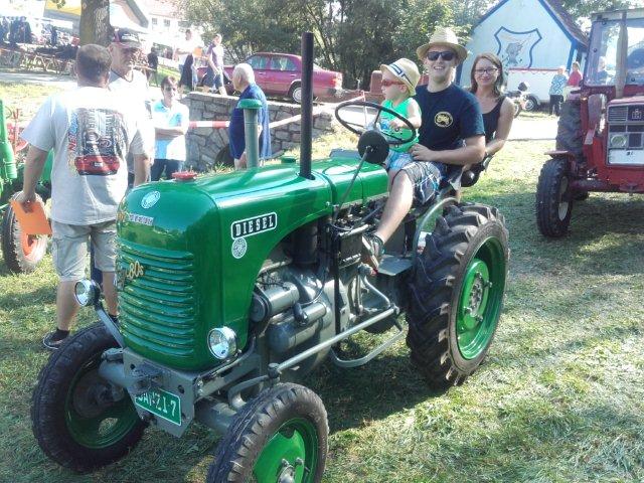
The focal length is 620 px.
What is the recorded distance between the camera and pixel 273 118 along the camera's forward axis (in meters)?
11.2

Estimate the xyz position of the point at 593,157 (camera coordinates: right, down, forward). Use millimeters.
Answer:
(2776, -860, 6297)

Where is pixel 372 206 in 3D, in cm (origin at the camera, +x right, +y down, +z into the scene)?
(27, -18, 323)

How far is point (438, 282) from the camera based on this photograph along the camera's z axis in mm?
3115

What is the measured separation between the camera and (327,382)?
347 centimetres

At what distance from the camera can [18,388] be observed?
11.0 ft

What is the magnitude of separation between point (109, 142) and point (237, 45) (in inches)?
1045

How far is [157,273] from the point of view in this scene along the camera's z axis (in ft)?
7.54

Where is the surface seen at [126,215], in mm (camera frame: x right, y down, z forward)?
(-756, -99, 2375)

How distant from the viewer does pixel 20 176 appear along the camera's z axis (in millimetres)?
5520

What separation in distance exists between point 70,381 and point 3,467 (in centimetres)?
57

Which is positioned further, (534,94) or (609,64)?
(534,94)

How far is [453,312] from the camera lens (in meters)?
3.20

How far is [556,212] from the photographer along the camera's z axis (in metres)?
5.93

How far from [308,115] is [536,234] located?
4.45 meters

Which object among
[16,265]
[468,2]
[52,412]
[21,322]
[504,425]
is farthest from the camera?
[468,2]

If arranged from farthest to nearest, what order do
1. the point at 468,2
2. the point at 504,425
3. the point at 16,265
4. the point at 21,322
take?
1. the point at 468,2
2. the point at 16,265
3. the point at 21,322
4. the point at 504,425

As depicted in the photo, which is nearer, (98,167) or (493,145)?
(98,167)

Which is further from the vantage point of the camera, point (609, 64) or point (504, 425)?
point (609, 64)

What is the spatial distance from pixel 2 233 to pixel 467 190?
5.46 metres

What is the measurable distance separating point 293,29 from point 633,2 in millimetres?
17612

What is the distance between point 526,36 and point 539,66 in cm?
149

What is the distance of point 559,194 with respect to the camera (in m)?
5.97
